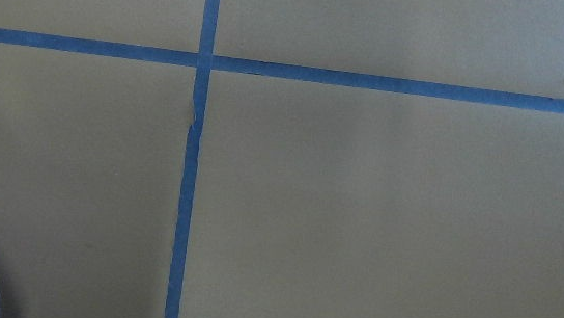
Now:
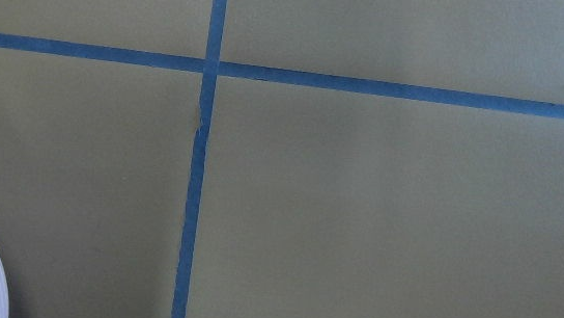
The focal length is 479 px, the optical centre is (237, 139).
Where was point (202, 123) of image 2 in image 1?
[196, 118]
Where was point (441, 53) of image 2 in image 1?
[438, 47]
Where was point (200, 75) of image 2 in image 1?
[194, 69]
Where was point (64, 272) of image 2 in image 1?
[56, 269]
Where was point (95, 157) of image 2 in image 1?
[87, 153]
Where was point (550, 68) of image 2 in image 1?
[549, 61]
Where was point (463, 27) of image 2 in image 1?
[461, 20]
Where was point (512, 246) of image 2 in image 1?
[510, 243]
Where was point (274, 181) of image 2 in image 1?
[268, 177]
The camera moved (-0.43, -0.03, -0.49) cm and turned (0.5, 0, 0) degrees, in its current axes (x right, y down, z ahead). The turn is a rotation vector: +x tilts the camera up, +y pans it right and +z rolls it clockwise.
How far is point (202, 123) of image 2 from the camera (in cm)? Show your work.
Match in image 1: (196, 118)
Lens distortion: small
Without the rotation = (196, 118) rotated by (-0.5, 0, 0) degrees = (196, 122)
Shift in x = 196 - 202 = -6 px, too small to triangulate
Estimated depth: about 34.4 cm
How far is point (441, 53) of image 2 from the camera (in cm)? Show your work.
Match in image 1: (438, 47)
Lens distortion: small
Without the rotation = (438, 47) rotated by (-0.5, 0, 0) degrees = (438, 51)
Shift in x = 438 - 441 = -3 px, too small to triangulate
Estimated depth: about 34.7 cm
